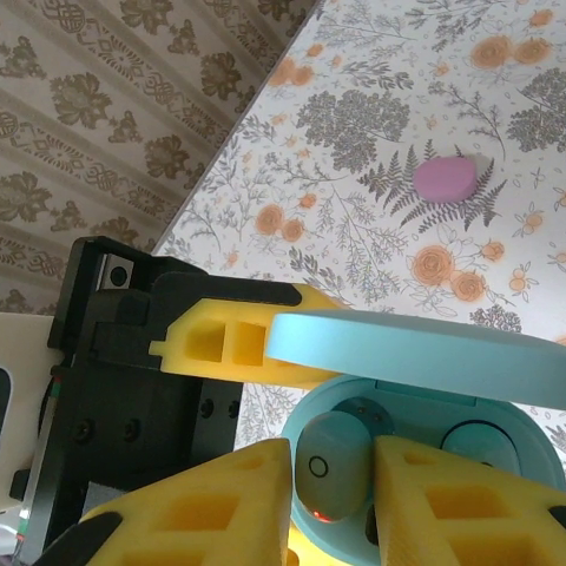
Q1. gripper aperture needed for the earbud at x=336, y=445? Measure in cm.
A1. ~1.5cm

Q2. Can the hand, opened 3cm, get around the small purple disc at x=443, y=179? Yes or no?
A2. No

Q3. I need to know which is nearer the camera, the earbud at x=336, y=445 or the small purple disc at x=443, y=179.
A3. The earbud

